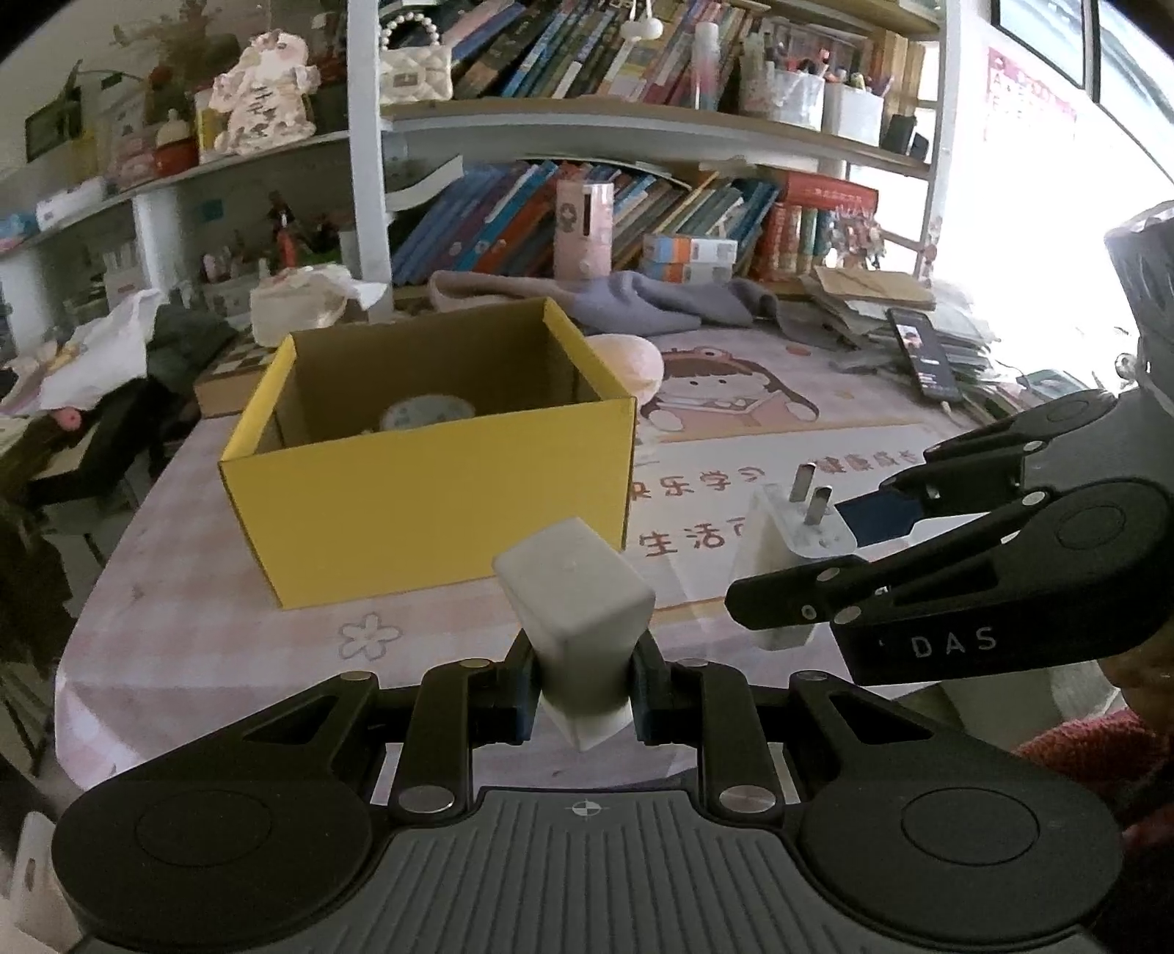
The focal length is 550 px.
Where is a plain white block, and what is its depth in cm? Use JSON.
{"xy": [579, 601], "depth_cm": 12.4}
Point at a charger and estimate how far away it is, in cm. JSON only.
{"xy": [792, 541], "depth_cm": 16.7}
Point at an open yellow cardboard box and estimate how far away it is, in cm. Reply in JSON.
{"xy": [441, 485], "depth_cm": 30.5}
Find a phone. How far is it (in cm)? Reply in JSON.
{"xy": [922, 351], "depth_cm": 64.5}
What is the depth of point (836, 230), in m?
0.807
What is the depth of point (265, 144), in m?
0.526
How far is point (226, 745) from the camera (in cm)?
6.3
